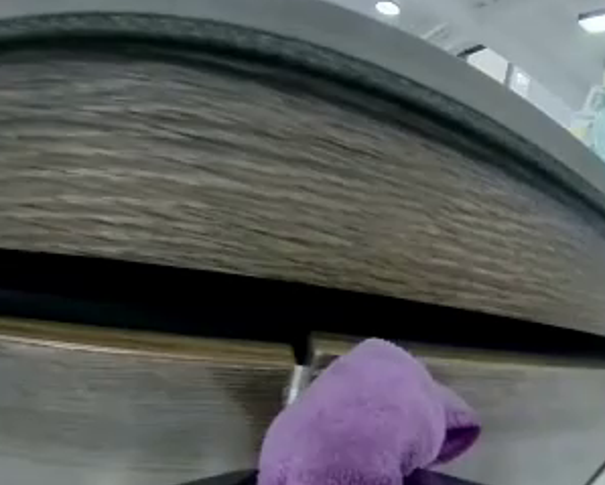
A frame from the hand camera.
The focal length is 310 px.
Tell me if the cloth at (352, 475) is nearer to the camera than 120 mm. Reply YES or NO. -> YES
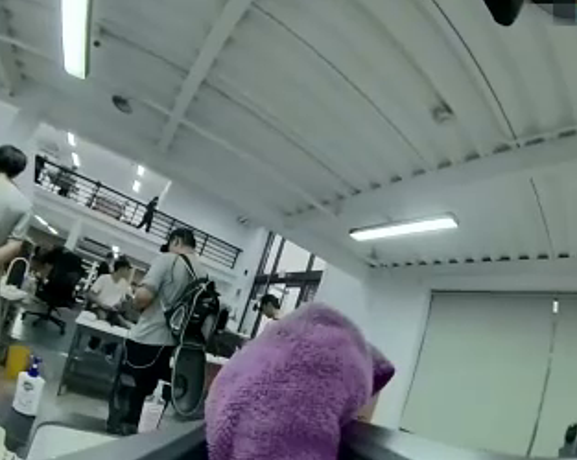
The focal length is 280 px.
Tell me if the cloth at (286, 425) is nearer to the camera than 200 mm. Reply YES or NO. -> YES
